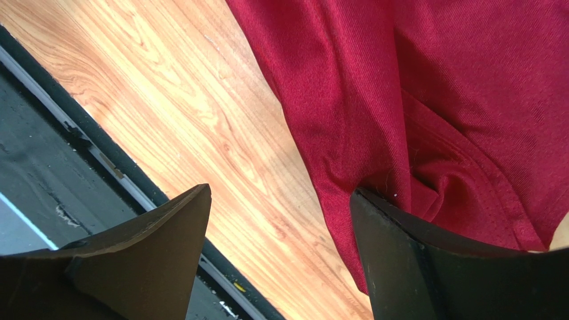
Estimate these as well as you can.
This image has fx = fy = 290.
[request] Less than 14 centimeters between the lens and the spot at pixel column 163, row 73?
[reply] No
